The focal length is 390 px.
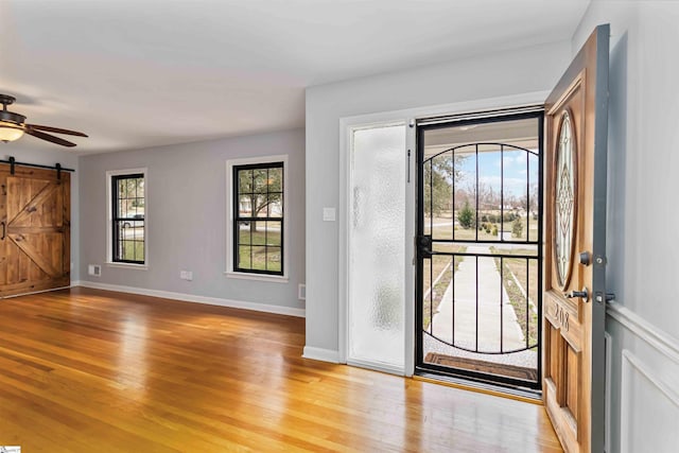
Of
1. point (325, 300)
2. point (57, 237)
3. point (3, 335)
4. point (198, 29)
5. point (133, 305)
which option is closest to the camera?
point (198, 29)

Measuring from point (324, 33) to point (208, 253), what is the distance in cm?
404

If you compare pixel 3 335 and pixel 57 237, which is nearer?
pixel 3 335

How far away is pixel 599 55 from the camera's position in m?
1.62

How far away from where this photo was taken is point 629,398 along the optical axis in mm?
1537

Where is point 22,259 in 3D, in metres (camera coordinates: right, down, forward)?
(-5.07, 0.53, 6.21)

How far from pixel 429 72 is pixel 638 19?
157cm

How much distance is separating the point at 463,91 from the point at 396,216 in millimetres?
1059

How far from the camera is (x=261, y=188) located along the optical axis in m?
5.42

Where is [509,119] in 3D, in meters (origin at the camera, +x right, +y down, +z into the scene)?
(1.23, -0.78, 2.80)

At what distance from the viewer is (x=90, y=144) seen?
19.5 feet

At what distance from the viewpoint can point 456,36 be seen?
2520 millimetres

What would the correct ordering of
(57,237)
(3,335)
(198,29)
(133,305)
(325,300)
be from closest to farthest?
1. (198,29)
2. (325,300)
3. (3,335)
4. (133,305)
5. (57,237)

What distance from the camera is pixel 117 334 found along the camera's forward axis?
161 inches

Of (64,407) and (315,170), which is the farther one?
(315,170)

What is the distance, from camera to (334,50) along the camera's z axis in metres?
2.72

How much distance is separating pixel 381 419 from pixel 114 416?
1.66 metres

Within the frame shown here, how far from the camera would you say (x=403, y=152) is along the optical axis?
3.09m

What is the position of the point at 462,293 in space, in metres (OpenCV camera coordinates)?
(1.11, 0.60, 3.50)

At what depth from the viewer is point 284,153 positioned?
202 inches

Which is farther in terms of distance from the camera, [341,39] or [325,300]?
[325,300]

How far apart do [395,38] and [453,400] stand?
2.47 meters

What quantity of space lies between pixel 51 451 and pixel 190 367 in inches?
47.7
